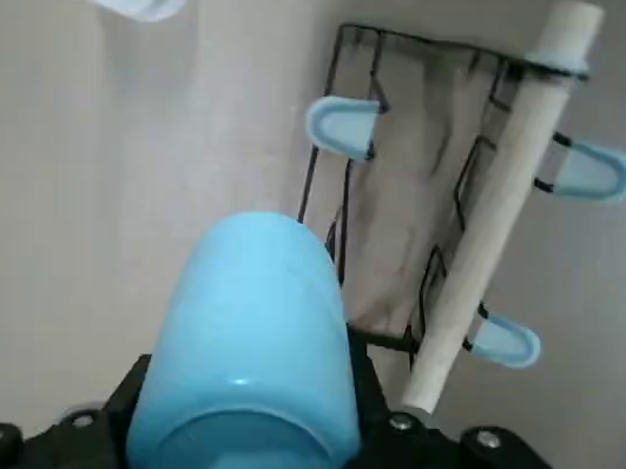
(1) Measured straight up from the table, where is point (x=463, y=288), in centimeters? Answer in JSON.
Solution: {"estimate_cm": 17.7}
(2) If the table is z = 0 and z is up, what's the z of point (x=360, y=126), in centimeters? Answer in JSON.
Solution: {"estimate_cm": 15.9}
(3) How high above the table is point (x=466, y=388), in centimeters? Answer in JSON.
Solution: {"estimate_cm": 0.0}
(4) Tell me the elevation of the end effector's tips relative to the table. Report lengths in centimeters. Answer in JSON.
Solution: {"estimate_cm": 19.8}
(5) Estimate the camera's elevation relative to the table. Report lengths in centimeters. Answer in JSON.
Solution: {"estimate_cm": 32.4}
